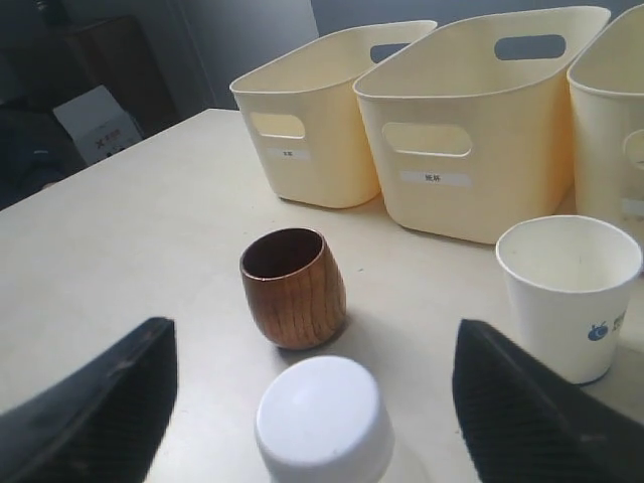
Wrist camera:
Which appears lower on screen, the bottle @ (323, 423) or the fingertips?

The bottle @ (323, 423)

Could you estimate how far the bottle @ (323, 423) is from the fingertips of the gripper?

Around 3.4 cm

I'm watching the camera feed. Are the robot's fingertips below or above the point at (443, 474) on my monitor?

Above

